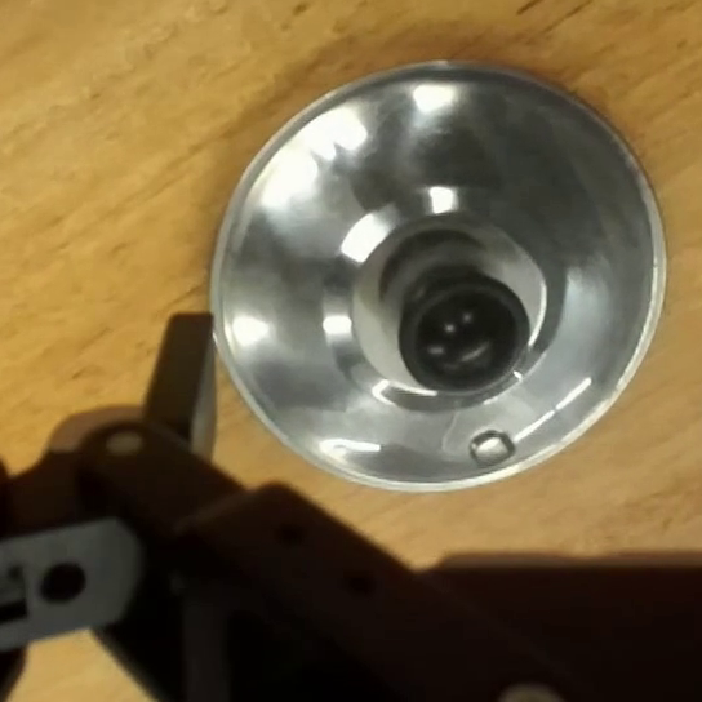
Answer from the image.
<question>Is the black knob at (x=465, y=325) closer to the image's left edge than to its right edge?
A: yes B: no</question>
<answer>B</answer>
<question>Would a sticker reading 'bigger of the pair' be misplaced if it went on the lid at (x=436, y=271) rather than the black knob at (x=465, y=325)?
A: no B: yes</question>
<answer>A</answer>
<question>If the lid at (x=436, y=271) rested centered on top of the black knob at (x=465, y=325), would it hide the black knob at (x=465, y=325) from a camera looking straight down?
A: no B: yes</question>
<answer>B</answer>
<question>If each half of the frame held a separate inventory, which half's inventory, right or left, would be missing the black knob at (x=465, y=325)?
A: right B: left</question>
<answer>B</answer>
